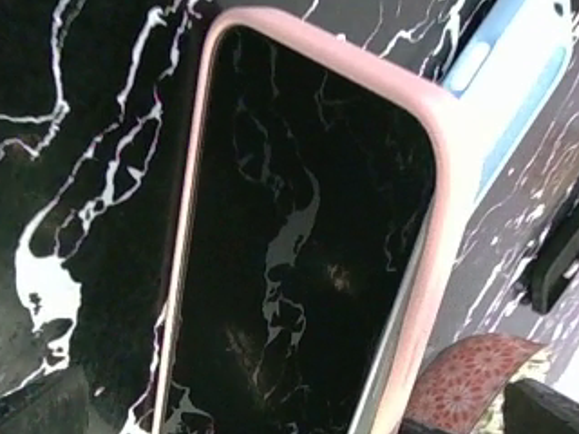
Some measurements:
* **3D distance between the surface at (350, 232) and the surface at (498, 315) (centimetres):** 37
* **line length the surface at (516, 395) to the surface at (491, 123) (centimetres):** 18
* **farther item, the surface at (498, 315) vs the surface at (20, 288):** surface at (498, 315)
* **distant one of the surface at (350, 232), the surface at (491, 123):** surface at (491, 123)
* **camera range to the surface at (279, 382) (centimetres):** 17
